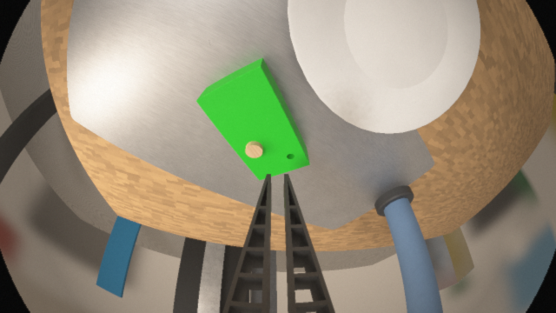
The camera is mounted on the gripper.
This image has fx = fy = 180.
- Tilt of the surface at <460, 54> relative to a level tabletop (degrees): 21
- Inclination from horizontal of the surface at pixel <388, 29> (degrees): 0
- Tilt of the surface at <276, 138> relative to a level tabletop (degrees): 0
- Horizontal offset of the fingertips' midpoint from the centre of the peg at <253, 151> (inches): 1.3
